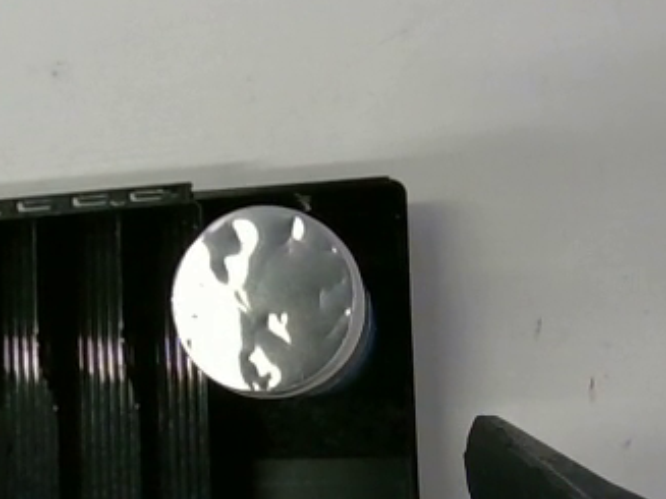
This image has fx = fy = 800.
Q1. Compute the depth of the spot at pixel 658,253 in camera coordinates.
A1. 0.383 m

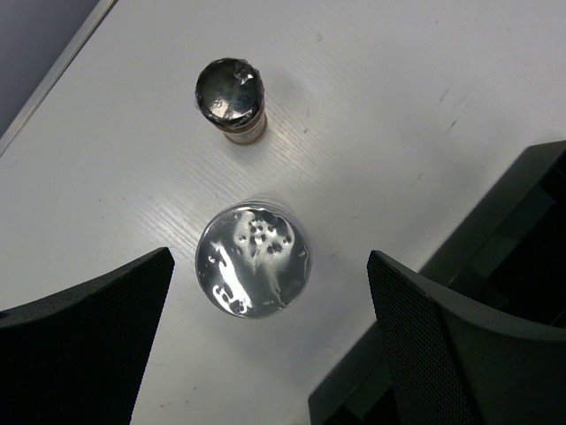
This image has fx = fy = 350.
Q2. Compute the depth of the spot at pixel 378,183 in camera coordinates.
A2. 0.310 m

